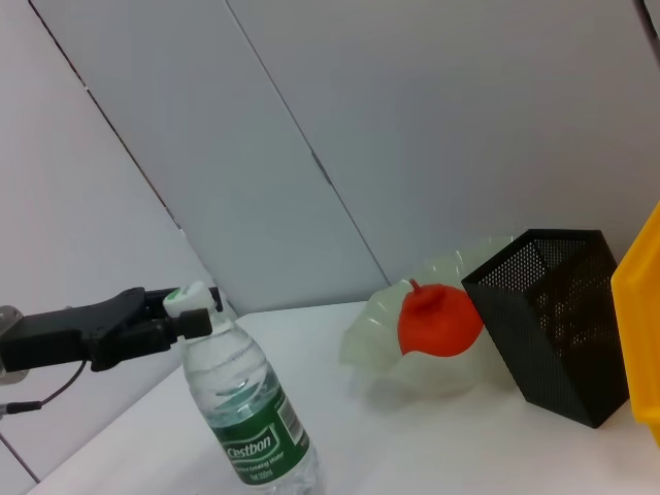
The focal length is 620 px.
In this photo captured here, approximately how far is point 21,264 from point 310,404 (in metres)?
0.517

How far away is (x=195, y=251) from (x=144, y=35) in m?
0.383

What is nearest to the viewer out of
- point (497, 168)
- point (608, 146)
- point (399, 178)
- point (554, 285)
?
point (554, 285)

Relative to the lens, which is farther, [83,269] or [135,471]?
[83,269]

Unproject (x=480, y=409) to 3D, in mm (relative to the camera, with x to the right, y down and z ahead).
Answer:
(112, 127, 493)

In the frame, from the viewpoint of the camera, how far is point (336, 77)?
0.676 meters

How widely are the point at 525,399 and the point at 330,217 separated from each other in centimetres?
40.6

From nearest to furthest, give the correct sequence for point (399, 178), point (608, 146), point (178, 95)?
point (608, 146)
point (399, 178)
point (178, 95)

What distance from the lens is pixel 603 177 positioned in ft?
1.801

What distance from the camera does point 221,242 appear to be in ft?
3.370

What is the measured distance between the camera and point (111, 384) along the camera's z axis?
0.971 m

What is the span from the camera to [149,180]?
105.4cm

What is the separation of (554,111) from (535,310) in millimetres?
230

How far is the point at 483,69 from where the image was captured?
1.847ft

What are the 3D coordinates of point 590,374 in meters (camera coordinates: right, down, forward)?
(0.162, 0.081, 0.404)

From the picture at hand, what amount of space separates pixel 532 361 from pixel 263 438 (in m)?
0.194

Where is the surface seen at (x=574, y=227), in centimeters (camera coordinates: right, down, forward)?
(22.6, -2.0, 59.6)

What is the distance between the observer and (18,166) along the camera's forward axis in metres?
0.921

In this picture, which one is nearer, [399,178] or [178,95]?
[399,178]

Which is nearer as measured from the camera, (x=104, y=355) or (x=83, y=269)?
(x=104, y=355)

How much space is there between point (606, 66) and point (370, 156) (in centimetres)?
27.9

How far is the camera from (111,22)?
0.870 metres

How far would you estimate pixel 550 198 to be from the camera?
595mm
